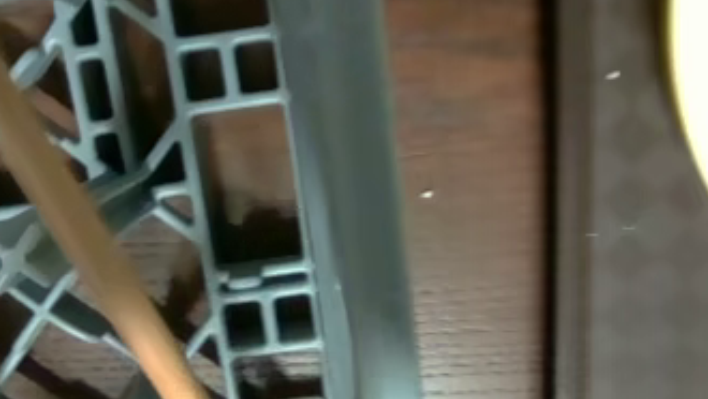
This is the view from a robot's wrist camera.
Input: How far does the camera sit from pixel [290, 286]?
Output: About 0.186 m
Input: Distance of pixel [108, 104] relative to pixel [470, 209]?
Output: About 0.104 m
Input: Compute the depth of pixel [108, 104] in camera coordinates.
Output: About 0.180 m
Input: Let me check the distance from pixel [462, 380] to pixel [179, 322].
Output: About 0.087 m
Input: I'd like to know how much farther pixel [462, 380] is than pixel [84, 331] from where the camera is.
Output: About 0.036 m
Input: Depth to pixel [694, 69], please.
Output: About 0.193 m
